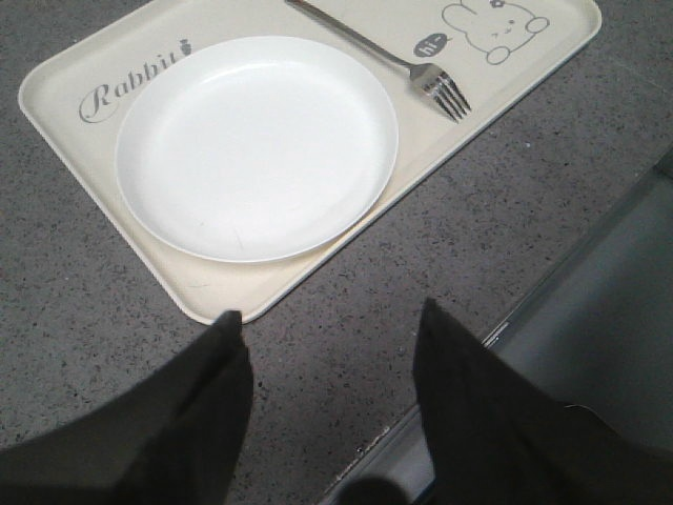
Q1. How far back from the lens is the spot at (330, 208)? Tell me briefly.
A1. About 32.7 cm.

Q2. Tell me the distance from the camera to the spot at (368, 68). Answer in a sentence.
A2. It's roughly 38.6 cm from the lens.

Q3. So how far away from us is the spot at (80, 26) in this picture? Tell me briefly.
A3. 42.7 cm.

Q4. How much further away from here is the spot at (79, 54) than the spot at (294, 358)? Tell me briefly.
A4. Estimated 11.2 cm.

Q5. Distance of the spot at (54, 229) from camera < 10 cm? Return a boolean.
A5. False

